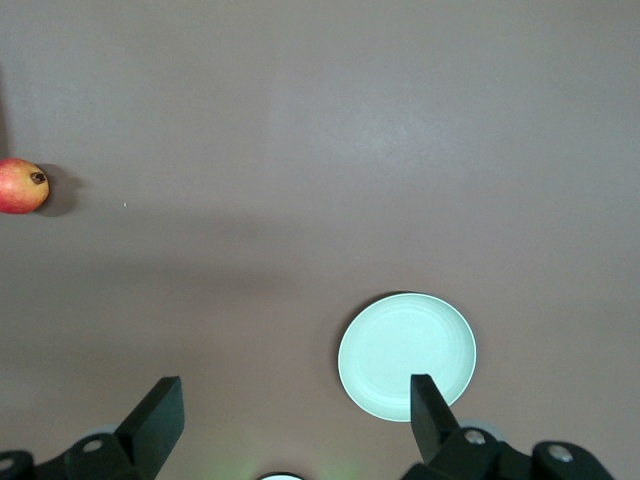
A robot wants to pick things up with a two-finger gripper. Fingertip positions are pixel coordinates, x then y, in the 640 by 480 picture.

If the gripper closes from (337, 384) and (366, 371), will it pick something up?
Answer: Yes

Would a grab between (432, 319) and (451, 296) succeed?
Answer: Yes

